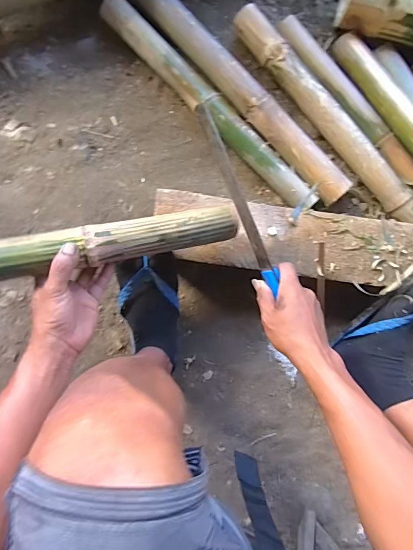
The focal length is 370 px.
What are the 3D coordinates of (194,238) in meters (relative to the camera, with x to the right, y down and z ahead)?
(-0.016, -0.049, 0.486)

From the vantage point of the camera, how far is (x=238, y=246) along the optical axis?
56.8 cm

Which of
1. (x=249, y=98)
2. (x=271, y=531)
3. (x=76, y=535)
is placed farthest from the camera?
(x=249, y=98)

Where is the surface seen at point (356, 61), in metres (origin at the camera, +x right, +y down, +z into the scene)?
(0.266, -0.379, 0.628)

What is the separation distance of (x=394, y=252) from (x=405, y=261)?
0.03 m

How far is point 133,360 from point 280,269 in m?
0.23

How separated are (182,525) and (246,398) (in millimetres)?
494

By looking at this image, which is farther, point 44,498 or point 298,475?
point 298,475

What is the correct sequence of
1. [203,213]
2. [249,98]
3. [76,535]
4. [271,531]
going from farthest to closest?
[249,98] → [203,213] → [271,531] → [76,535]

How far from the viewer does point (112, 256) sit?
45.6cm

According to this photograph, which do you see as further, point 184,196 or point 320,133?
point 320,133

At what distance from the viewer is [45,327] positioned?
0.41m

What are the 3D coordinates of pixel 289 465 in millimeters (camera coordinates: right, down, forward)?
(150, 343, 674)

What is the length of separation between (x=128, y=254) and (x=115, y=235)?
3.0cm

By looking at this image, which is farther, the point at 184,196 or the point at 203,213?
the point at 184,196

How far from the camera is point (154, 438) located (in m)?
0.21

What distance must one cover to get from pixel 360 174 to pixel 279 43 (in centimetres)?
26.4

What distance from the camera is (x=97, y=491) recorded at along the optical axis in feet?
0.58

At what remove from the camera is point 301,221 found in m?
0.58

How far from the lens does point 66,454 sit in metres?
0.19

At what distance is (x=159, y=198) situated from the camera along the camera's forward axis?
559mm

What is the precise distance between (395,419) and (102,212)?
576 mm

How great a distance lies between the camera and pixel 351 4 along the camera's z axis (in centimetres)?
58.6
